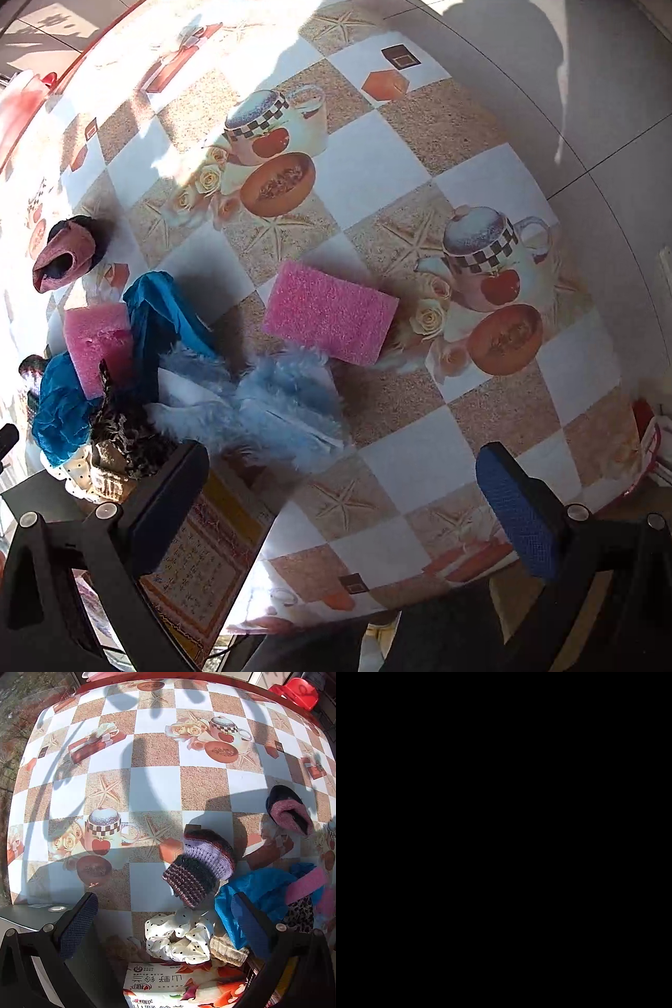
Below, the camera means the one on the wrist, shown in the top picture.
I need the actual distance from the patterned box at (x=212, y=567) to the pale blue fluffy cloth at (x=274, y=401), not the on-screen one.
111 millimetres.
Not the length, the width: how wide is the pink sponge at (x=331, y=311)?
41 millimetres.
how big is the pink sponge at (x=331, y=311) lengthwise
69 millimetres.
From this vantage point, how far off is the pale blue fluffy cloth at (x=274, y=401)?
174 millimetres.
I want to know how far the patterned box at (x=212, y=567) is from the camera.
147 millimetres.
